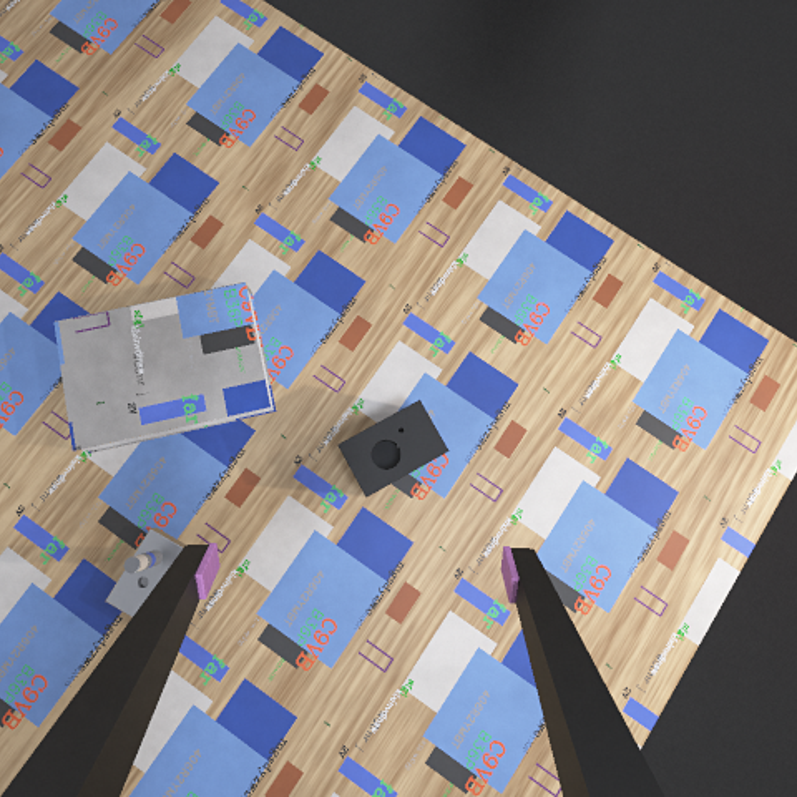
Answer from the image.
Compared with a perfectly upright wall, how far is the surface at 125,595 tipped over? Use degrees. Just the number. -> 90
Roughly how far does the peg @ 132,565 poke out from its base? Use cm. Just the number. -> 5
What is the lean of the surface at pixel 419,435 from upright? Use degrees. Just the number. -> 90
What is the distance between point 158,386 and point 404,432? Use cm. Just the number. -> 22
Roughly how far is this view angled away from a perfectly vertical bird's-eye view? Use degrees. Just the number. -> 9
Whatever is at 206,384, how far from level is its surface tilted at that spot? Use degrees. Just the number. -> 0
